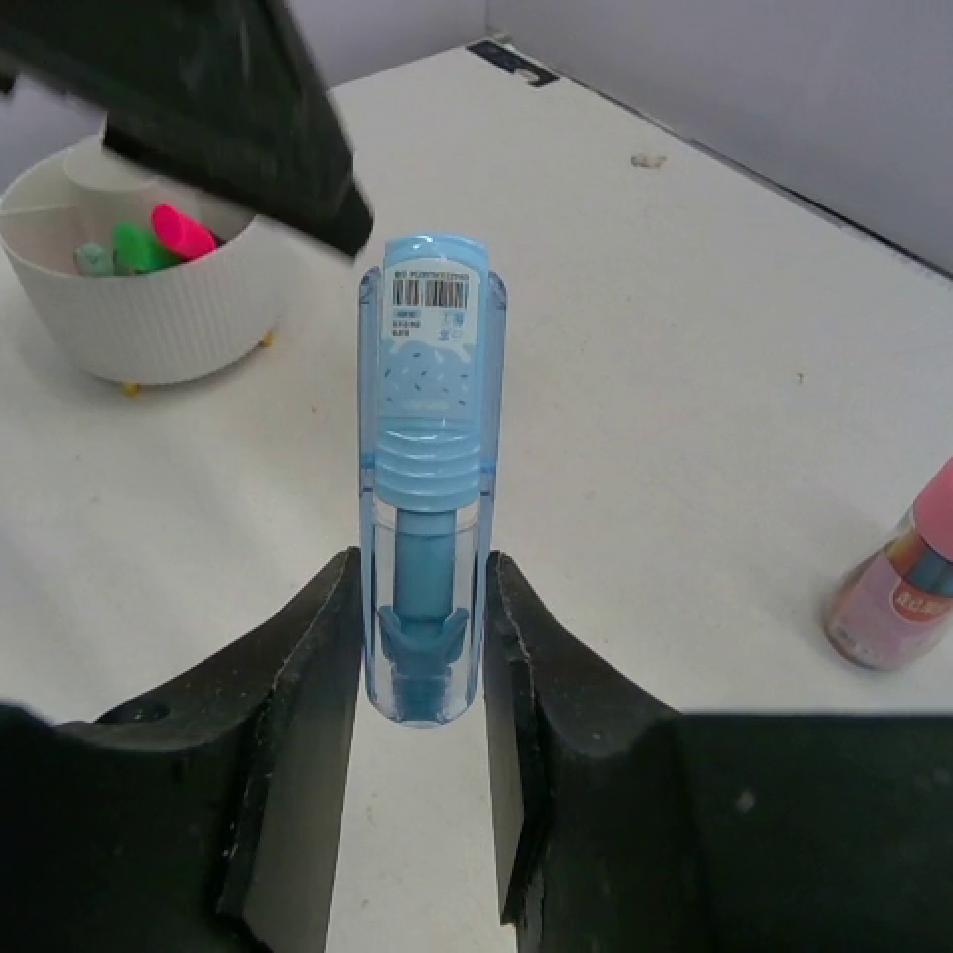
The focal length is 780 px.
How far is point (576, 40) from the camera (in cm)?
76.2
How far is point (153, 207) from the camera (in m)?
0.41
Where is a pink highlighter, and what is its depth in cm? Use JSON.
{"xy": [181, 233], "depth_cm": 39.6}
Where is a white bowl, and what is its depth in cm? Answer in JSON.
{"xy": [171, 326], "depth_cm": 42.1}
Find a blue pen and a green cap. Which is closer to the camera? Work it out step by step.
Blue pen: at (431, 306), depth ≈ 13.2 cm
Green cap: at (136, 247), depth ≈ 38.8 cm
Depths: 13.2 < 38.8
Answer: blue pen
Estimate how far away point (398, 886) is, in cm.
30.8
